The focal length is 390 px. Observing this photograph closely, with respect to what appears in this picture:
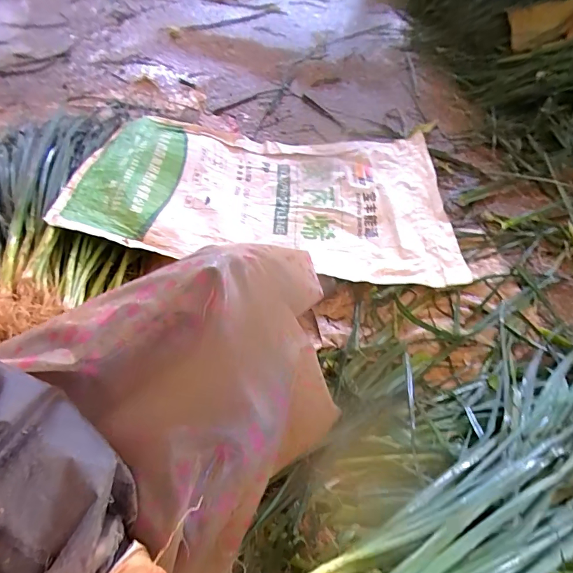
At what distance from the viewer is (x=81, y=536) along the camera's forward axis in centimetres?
28.0

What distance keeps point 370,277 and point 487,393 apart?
0.323 m

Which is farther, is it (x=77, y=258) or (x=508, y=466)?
(x=77, y=258)

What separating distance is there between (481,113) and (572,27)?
1.269 ft

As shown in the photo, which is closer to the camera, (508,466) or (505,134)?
(508,466)

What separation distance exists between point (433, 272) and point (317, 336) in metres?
0.310

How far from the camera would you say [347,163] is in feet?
3.538

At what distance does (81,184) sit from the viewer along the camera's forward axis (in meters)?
0.852

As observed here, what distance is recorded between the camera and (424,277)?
0.877 meters

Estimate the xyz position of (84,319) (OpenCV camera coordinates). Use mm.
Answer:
(-201, 33, 389)

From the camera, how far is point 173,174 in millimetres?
981

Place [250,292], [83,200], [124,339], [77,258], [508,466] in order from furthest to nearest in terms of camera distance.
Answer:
[83,200]
[77,258]
[508,466]
[250,292]
[124,339]

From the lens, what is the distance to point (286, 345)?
434 millimetres

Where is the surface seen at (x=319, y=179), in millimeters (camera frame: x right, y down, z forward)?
(91, -292, 1065)

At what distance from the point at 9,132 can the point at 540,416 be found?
4.897 ft

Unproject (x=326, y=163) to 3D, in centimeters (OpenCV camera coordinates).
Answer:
(11.6, -35.3, 112.1)

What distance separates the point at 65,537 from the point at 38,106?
1433mm

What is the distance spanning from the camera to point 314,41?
1.654m

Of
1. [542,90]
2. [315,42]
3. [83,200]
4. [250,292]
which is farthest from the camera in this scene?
[315,42]

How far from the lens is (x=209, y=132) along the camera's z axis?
1156mm

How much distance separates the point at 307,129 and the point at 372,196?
0.386 metres

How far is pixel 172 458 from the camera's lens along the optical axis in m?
0.340

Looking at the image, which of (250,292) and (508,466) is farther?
(508,466)
